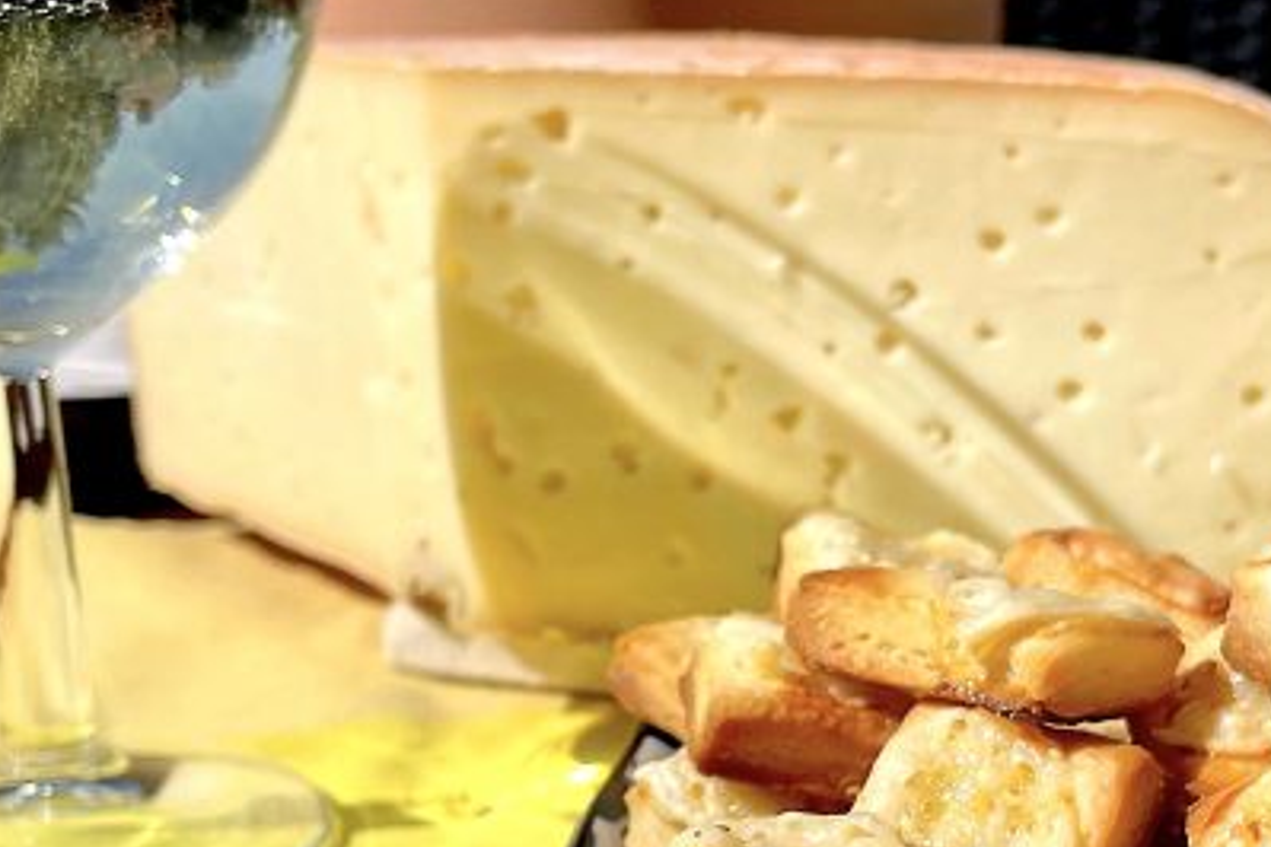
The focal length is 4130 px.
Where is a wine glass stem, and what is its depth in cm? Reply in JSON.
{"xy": [30, 584], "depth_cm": 47.4}
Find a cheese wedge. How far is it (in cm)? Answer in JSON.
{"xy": [743, 320], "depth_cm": 52.7}
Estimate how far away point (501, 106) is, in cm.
51.4
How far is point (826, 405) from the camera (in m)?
0.531
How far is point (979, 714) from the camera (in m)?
0.382
